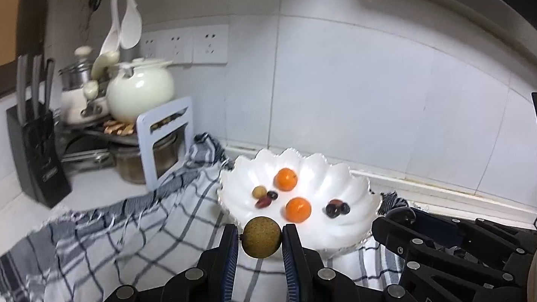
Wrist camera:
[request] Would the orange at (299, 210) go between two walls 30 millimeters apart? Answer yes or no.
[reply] no
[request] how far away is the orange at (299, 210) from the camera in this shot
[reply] Somewhere near 37.1 centimeters.
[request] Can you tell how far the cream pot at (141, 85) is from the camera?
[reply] I'd estimate 38.6 centimeters.
